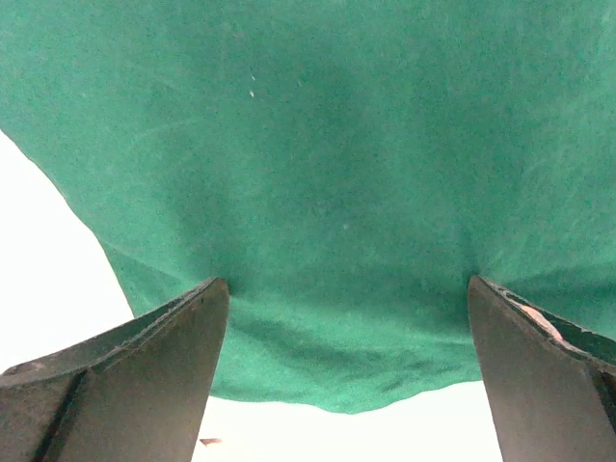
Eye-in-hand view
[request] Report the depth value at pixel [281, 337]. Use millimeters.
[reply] about 189 millimeters
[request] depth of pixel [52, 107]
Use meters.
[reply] about 0.149 meters
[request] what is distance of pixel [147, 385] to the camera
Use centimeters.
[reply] about 9.3 centimeters
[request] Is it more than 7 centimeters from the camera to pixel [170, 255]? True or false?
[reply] true
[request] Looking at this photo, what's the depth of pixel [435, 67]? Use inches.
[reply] about 4.2 inches
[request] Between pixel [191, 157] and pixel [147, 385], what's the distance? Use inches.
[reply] about 3.1 inches
